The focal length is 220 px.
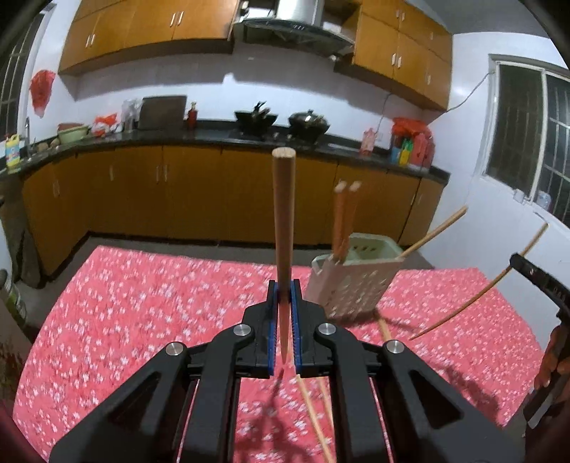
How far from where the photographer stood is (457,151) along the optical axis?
4.727ft

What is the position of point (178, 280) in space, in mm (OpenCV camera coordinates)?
(-194, 90, 364)

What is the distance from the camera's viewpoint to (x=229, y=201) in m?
1.39

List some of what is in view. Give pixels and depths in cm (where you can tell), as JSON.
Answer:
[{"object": "window", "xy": [527, 124]}, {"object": "red floral tablecloth", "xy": [143, 302], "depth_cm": 29.8}, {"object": "beige perforated utensil holder", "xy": [352, 281], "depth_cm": 28.6}, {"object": "wooden chopstick", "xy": [283, 213]}]

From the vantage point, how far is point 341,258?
253 millimetres

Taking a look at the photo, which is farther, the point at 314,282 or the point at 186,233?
the point at 186,233

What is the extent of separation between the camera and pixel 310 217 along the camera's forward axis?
155.3 centimetres

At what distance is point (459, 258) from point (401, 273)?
1563mm

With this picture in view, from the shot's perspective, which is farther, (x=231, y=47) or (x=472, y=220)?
(x=472, y=220)

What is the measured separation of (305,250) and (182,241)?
0.95 meters

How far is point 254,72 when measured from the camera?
1449 millimetres

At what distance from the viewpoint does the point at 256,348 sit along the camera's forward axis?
6.8 centimetres

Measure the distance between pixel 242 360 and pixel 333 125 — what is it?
6.675 feet

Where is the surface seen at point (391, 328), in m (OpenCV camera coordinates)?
(0.198, 0.180, 0.343)

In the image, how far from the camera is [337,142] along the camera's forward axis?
1840mm

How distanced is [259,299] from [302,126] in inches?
54.80

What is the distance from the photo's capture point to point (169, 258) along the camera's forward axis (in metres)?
0.41

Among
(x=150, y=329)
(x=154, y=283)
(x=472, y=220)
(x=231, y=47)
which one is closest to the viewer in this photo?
(x=150, y=329)
